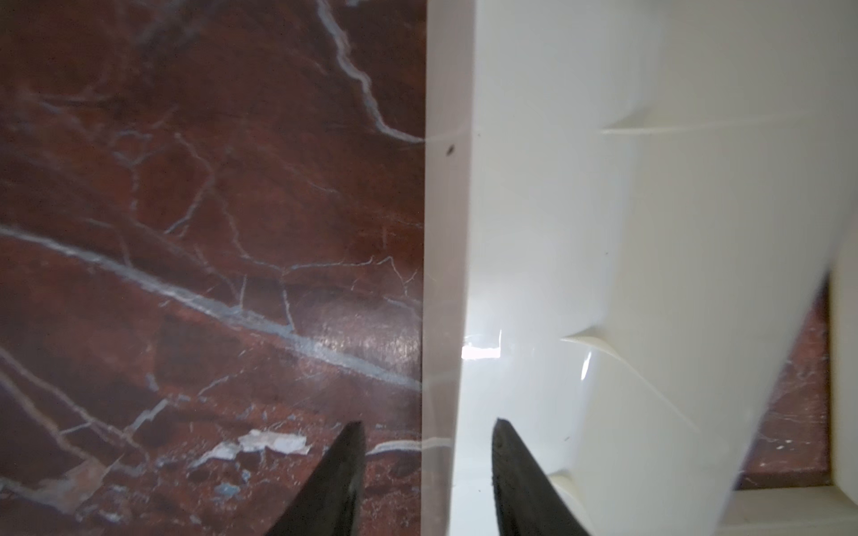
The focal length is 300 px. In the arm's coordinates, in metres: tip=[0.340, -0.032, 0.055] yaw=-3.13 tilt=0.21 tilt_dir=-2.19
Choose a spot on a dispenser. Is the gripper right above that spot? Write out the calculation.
Dispenser: pixel (534, 232)
Going straight down, the gripper lands at: (415, 352)
Error right in the image ≈ 0.052 m
Error up in the image ≈ 0.051 m
Image right, in the arm's axes = (cos(yaw), sin(yaw)) = (cos(-3.13), sin(-3.13)) = (-1.000, -0.012)
Image up, in the arm's axes = (-sin(yaw), cos(yaw)) = (0.012, -1.000)
Move = error right × image right + error up × image up = 0.052 × (-1.000, -0.012) + 0.051 × (0.012, -1.000) = (-0.051, -0.052) m
Target = tip + move = (0.340, -0.032) + (-0.051, -0.052) = (0.289, -0.084) m
Length of the move = √((-0.051)² + (-0.052)²) = 0.073 m
Lined up (within 0.02 m)? 0.073 ≥ 0.02, so no
